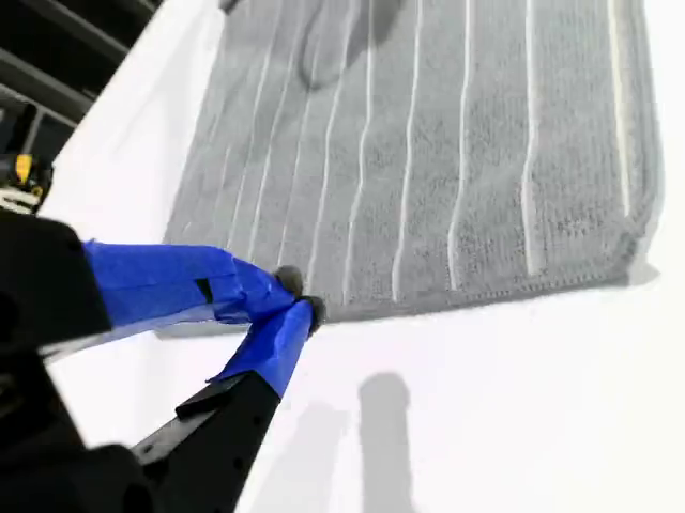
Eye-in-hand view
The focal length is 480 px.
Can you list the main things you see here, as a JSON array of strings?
["striped towel", "white table surface", "robot gripper", "shadows"]
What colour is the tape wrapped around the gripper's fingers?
The tape on the gripper's fingers is blue.
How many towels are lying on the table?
There is one towel on the table.
depth from camera for the point at (629, 30)
It's 145 mm away.
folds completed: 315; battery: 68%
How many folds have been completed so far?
315 folds
How far back from the lens is the towel at pixel (428, 160)?
About 179 mm.
